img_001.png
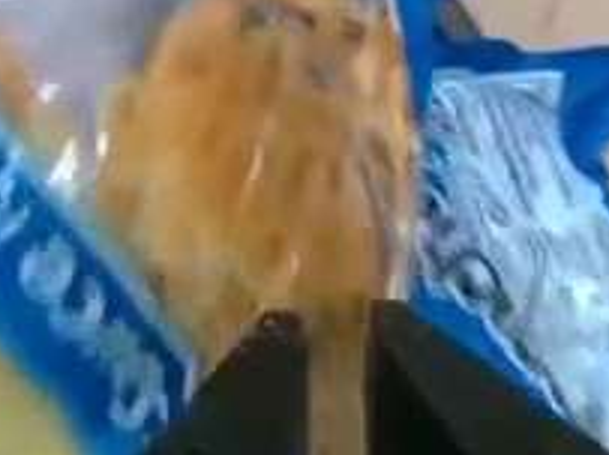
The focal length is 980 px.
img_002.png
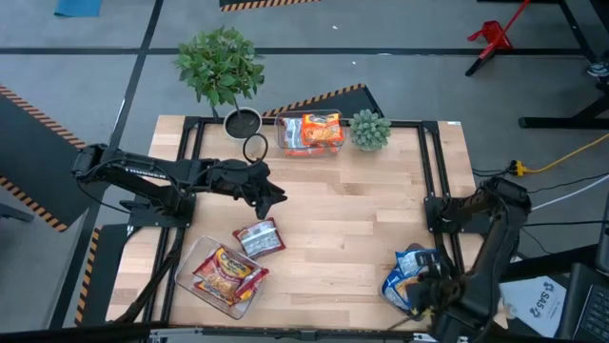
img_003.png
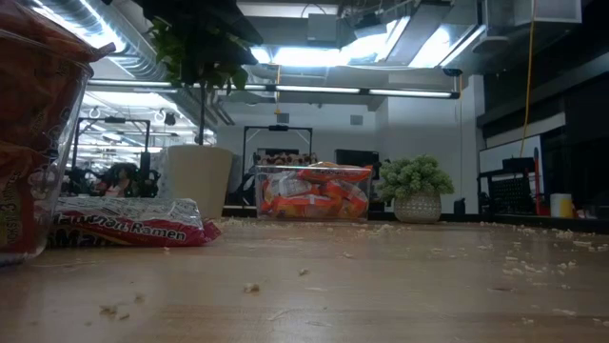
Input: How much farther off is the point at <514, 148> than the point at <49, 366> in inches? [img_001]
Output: 1.6
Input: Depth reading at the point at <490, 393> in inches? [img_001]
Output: 3.2
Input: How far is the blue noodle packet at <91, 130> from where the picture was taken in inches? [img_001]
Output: 4.8
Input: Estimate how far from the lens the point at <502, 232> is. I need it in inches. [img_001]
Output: 6.0
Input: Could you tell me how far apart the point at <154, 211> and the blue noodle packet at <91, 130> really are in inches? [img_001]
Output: 0.5
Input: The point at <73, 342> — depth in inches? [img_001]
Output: 4.8
